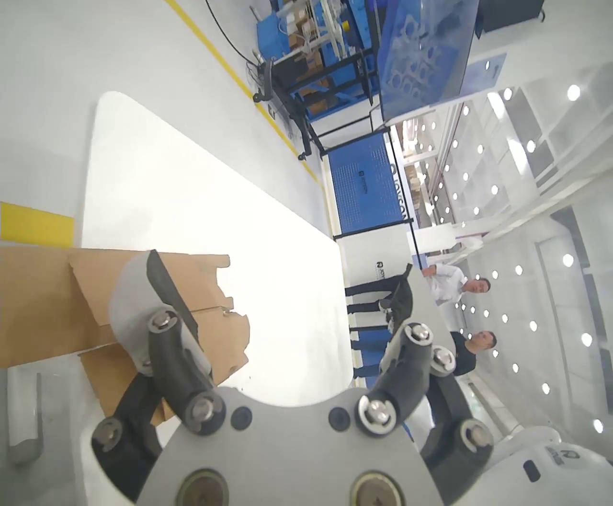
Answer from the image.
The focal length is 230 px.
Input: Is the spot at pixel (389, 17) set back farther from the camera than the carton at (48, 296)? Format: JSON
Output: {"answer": true}
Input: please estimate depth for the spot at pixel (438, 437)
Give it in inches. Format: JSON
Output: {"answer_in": 2.6}
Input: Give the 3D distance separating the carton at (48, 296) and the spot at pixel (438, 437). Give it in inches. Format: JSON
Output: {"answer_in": 9.4}
